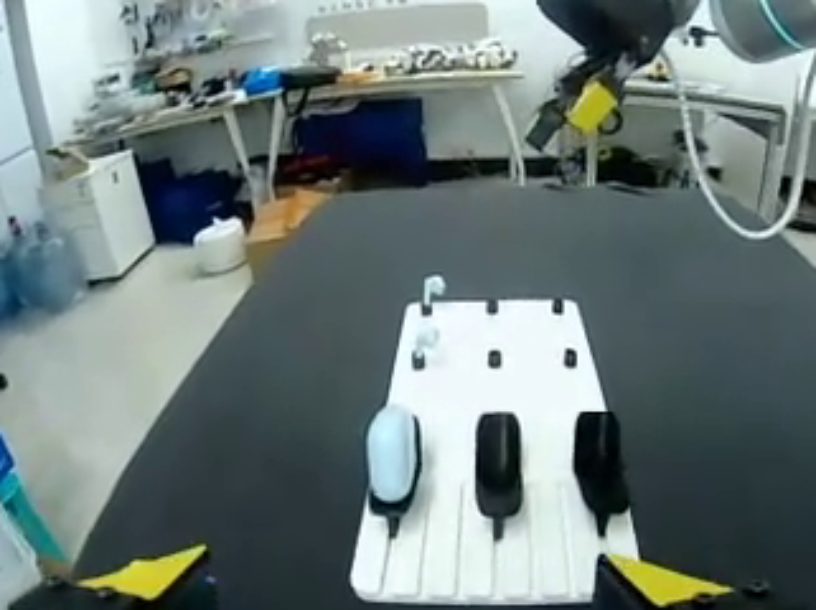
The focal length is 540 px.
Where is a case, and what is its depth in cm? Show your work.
Location: (395, 458)
Edges: (394, 405), (394, 519)
Size in pixels = 519 - 405 = 114 px
Physical size: about 6.3 cm
Distance = focal length * physical size / size in pixels = 540 * 6.3 / 114 = 29.8 cm
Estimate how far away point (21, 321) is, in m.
2.338
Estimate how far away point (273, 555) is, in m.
0.300
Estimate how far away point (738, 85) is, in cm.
234.1
